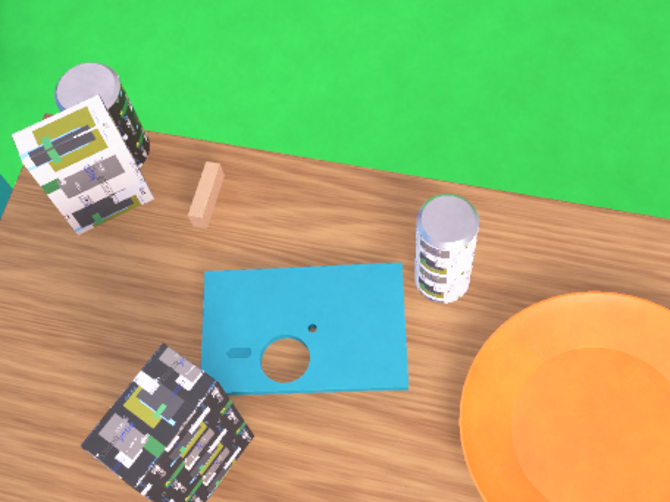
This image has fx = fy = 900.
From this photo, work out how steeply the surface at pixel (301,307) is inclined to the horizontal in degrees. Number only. 0
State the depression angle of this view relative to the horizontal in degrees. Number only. 65
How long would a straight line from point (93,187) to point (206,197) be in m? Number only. 0.113
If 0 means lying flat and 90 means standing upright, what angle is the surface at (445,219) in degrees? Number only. 0
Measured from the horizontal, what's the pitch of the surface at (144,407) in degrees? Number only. 0
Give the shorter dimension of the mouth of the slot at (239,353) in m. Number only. 0.010
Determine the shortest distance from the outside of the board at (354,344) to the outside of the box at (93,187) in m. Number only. 0.110
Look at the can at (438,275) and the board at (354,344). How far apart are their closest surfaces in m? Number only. 0.012
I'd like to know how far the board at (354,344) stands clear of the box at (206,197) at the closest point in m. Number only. 0.053
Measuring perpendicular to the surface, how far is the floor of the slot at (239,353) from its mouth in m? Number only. 0.004
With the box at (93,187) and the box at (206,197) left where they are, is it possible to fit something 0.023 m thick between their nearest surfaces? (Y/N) Y
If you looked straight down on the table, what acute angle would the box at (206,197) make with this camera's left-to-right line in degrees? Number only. 76
